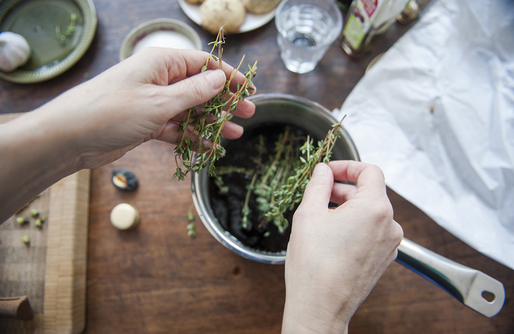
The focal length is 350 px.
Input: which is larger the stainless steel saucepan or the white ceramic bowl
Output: The stainless steel saucepan
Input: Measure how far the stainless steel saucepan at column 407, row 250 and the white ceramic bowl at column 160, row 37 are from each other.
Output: 39.6 cm
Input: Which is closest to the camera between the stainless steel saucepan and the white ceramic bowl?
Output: The stainless steel saucepan
